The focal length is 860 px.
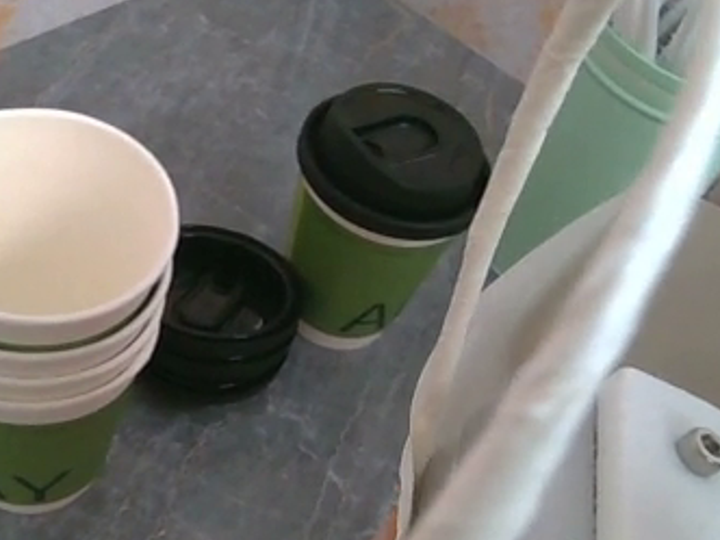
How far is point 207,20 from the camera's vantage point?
1.994ft

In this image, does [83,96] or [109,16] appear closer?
[83,96]

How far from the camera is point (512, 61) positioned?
73.9cm

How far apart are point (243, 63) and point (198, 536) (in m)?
0.343

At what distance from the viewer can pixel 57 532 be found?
34.2cm

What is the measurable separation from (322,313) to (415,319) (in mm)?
74

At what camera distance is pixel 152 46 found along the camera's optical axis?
0.572 m

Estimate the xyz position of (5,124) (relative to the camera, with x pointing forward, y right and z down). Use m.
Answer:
(0.267, -0.115, -0.048)

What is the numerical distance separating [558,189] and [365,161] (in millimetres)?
155

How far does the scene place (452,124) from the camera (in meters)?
0.396

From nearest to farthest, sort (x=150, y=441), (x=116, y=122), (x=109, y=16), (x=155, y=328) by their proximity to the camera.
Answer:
(x=155, y=328) < (x=150, y=441) < (x=116, y=122) < (x=109, y=16)

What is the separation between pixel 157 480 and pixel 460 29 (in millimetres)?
513

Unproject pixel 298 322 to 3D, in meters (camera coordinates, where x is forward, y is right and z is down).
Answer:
(0.403, -0.030, 0.025)

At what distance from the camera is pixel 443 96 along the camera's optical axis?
0.628 metres

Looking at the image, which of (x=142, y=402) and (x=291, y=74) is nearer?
(x=142, y=402)

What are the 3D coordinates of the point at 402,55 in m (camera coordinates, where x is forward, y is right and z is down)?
(0.646, 0.029, -0.157)

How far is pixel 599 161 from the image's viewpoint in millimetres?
451

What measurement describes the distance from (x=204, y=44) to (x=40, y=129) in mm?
336

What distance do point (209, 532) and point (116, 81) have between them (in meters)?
0.308

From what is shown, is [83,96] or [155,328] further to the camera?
[83,96]

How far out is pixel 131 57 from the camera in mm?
559

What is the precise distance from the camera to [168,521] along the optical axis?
1.186 feet

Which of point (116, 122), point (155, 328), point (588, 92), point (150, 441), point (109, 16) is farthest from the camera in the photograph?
point (109, 16)
